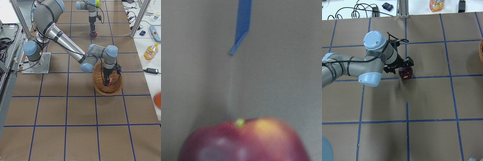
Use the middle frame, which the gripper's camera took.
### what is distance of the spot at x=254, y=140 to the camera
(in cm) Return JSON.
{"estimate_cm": 16.3}

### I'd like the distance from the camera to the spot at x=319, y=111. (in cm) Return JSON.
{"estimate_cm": 21.8}

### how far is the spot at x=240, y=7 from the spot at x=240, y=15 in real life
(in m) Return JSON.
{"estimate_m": 0.005}

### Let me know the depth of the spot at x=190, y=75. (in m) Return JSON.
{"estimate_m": 0.177}

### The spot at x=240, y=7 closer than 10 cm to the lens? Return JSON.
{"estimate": false}

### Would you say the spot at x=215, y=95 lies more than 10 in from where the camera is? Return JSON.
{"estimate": false}

